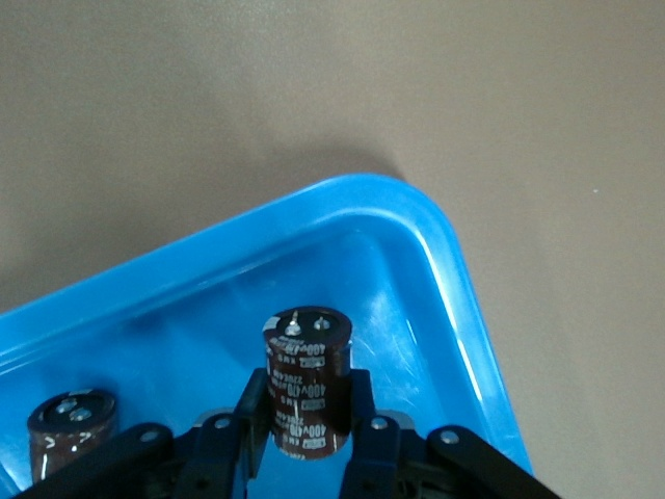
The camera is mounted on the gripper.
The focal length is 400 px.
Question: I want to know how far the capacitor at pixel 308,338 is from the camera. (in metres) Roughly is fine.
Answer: Approx. 0.13 metres.

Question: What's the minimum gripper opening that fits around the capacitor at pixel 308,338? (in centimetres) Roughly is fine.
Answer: Approx. 3 centimetres.

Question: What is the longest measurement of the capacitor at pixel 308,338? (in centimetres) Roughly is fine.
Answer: Approx. 5 centimetres.

